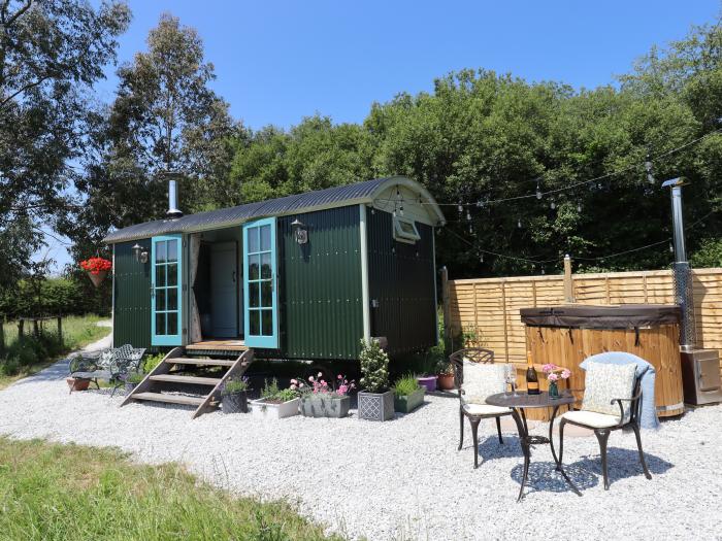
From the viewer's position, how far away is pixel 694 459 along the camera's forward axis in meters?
4.25

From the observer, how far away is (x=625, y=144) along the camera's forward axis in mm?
14016

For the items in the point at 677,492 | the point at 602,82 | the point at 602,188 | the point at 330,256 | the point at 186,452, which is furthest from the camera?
the point at 602,82

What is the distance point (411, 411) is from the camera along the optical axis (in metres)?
6.51

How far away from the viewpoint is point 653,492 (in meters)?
3.54

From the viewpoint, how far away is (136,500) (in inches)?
130

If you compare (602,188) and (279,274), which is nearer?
(279,274)

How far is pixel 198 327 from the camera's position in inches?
345

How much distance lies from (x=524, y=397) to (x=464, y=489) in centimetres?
91

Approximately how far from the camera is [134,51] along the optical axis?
55.9ft

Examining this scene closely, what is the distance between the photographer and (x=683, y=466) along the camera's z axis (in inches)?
160

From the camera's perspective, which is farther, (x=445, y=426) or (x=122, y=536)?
(x=445, y=426)

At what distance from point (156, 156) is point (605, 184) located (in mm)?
15400

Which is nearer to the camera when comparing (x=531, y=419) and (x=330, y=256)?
(x=531, y=419)

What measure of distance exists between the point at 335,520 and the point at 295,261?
4599mm

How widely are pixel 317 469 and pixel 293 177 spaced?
1725 cm

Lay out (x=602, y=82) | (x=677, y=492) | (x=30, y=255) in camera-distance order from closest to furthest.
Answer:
(x=677, y=492)
(x=30, y=255)
(x=602, y=82)

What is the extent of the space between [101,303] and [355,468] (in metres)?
21.2

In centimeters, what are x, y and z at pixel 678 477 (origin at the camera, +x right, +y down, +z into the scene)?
(256, 168, 381)

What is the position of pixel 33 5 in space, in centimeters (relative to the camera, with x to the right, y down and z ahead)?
(-895, -724, 1288)

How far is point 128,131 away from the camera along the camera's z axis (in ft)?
54.2

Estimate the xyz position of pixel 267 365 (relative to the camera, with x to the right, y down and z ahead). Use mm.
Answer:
(-2103, 2138, 10625)

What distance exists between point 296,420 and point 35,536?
359 centimetres
